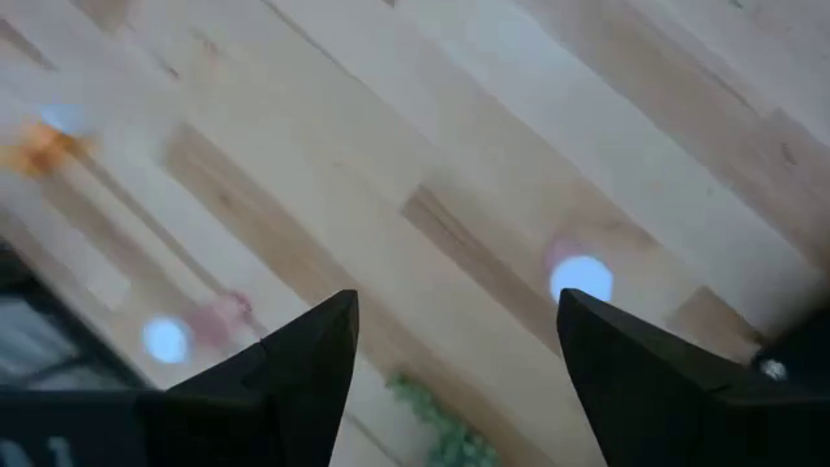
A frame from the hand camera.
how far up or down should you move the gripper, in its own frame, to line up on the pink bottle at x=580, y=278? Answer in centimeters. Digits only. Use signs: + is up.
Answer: -5.7
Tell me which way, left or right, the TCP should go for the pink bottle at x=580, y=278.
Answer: right
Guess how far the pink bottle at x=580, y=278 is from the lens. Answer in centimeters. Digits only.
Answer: 25.2
